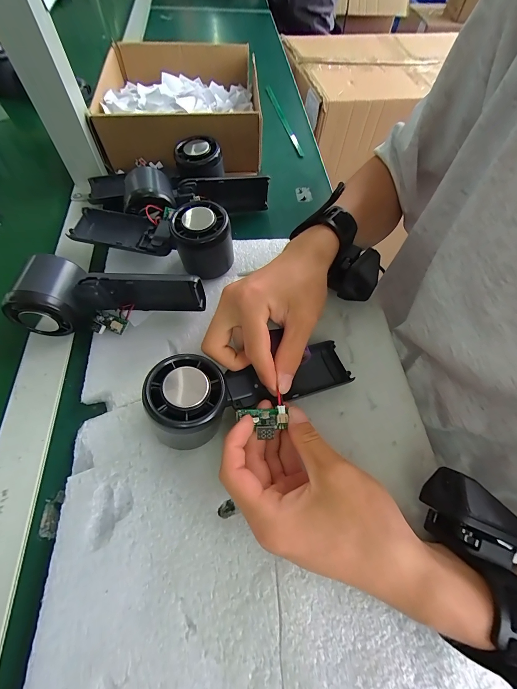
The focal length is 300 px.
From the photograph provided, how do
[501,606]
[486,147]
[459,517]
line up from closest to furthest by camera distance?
[501,606]
[459,517]
[486,147]

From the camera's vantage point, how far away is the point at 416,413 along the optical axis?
25.4 cm

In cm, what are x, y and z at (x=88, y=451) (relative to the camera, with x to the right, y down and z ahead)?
(-13.0, 8.2, 22.8)

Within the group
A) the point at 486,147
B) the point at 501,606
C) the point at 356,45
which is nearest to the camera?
the point at 501,606

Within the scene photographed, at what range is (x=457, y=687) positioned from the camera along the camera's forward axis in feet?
0.578

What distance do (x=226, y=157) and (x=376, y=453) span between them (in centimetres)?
38.3

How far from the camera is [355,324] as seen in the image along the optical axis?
11.58 inches

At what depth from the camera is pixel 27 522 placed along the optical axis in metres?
0.213

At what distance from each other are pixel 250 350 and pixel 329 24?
1374 millimetres

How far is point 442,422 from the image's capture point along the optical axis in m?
0.254

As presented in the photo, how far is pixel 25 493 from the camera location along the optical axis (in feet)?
0.726

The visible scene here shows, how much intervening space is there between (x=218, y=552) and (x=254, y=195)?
0.353 m

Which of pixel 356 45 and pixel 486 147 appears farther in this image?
pixel 356 45

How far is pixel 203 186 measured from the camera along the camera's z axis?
33.4 centimetres

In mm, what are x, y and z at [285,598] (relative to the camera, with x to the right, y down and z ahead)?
(17, 161, 190)

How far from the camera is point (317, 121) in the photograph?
0.693 metres

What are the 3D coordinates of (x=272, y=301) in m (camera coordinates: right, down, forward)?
(0.009, -0.030, 0.209)

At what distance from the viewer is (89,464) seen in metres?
0.225

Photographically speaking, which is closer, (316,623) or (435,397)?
(316,623)

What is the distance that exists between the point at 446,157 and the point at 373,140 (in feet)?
2.062

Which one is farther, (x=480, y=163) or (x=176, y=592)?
(x=480, y=163)

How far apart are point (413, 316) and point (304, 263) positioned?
0.374 ft

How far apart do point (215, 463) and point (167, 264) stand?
0.206m
